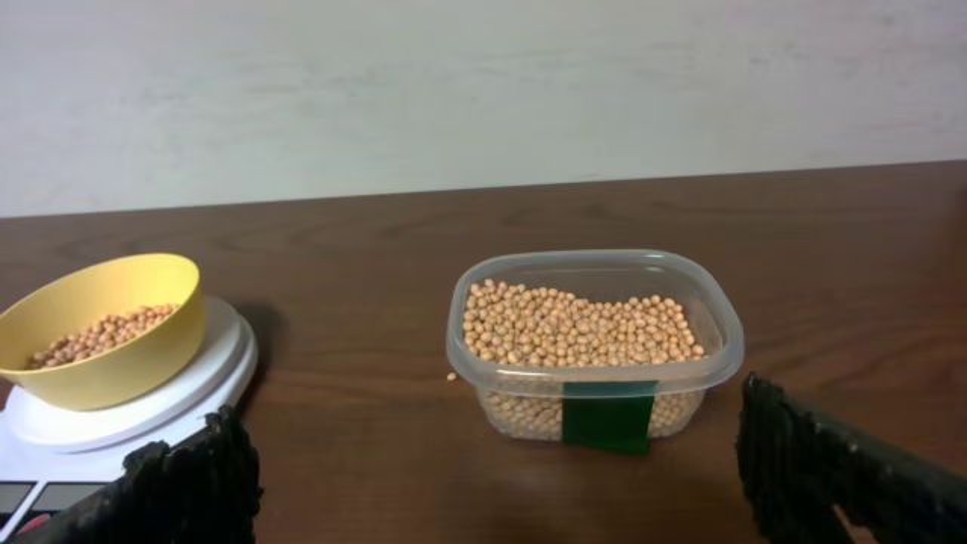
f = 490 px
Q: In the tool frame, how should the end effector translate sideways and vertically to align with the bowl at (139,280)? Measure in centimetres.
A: Left 25.0cm / down 8.4cm
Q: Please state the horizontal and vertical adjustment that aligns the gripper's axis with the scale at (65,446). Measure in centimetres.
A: Left 24.4cm / down 14.2cm
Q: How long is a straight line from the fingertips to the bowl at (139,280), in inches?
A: 14.2in
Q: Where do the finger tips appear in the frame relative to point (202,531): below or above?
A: Above
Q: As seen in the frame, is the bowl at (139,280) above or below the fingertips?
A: Above
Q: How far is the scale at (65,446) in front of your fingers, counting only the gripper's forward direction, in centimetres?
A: 14.3cm
